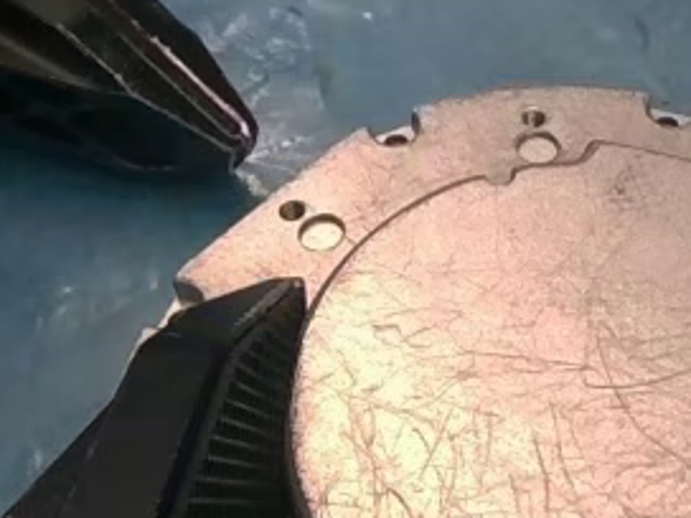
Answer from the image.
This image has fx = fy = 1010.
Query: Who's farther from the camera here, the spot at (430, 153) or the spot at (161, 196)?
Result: spot at (161, 196)
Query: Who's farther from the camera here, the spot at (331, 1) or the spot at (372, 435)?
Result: spot at (331, 1)
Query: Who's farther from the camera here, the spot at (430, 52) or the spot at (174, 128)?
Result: spot at (430, 52)
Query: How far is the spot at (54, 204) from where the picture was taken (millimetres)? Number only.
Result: 168
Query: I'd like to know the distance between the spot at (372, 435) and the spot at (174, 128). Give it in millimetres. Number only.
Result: 74
